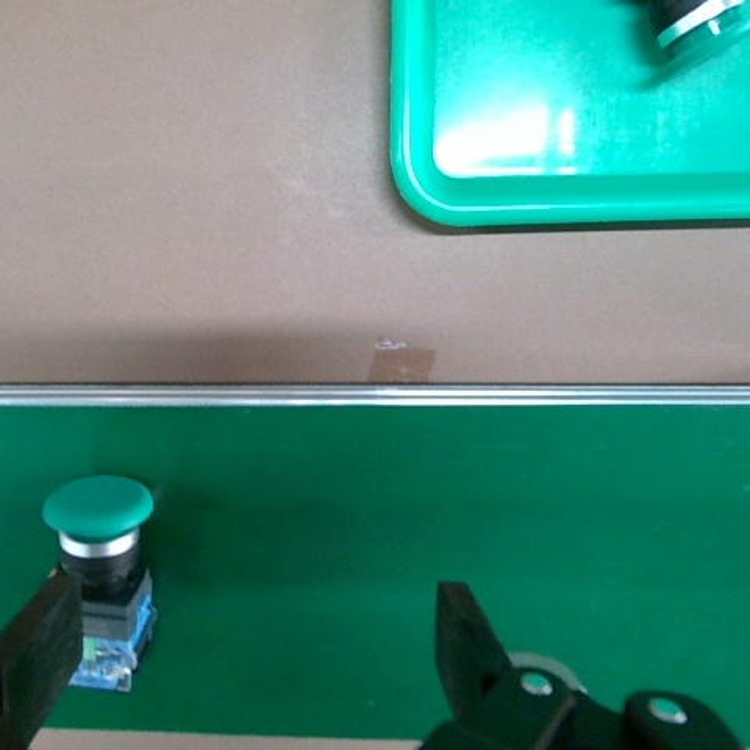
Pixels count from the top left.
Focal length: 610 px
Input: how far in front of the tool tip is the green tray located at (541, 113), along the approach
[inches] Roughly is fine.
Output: Approximately 5 inches
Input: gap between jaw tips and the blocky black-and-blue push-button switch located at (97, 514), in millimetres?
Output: Approximately 83 millimetres
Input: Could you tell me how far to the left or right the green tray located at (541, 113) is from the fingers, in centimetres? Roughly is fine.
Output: Right by 12 centimetres
